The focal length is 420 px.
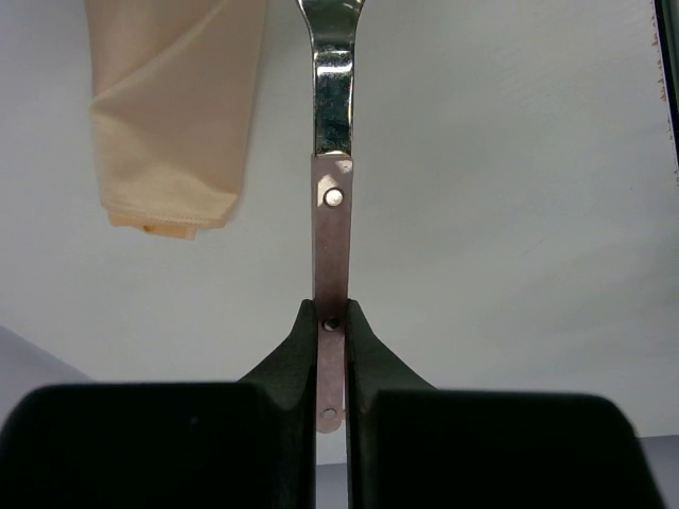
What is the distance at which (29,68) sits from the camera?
265mm

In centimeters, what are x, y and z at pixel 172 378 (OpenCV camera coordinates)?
(-22.4, 16.1, 55.1)

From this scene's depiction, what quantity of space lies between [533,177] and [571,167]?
0.89 inches

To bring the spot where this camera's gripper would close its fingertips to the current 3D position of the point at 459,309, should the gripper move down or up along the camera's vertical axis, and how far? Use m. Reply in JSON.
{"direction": "down", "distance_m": 0.028}

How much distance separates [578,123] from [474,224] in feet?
0.301

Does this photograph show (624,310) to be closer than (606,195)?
No

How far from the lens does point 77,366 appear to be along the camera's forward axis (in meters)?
0.572

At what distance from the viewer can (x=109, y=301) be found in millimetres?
443

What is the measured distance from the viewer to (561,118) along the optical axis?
9.44 inches

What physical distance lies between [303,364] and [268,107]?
0.695 ft

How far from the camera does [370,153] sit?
0.897 feet

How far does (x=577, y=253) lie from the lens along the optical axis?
30.8 cm

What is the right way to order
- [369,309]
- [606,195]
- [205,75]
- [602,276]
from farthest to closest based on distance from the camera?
[369,309] → [602,276] → [606,195] → [205,75]

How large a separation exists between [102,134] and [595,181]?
0.319m

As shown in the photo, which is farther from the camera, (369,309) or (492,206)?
(369,309)

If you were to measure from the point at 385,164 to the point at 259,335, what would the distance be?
9.91 inches

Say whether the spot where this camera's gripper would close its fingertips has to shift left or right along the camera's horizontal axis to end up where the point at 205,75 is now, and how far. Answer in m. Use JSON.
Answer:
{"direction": "left", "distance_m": 0.071}

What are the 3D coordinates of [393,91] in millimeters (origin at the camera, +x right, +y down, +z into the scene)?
(31, -97, 243)

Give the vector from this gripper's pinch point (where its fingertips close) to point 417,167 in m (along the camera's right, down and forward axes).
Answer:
(0.054, -0.078, 0.126)

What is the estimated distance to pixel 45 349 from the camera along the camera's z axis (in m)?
0.551

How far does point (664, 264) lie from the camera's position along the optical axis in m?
0.304

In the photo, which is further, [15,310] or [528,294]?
[15,310]

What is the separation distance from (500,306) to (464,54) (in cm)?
21.7

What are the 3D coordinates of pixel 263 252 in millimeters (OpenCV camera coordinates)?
(-65, -3, 354)

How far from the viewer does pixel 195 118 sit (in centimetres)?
25.2

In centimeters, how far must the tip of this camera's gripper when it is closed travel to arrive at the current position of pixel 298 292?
23.9

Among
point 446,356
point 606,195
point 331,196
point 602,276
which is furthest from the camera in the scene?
point 446,356
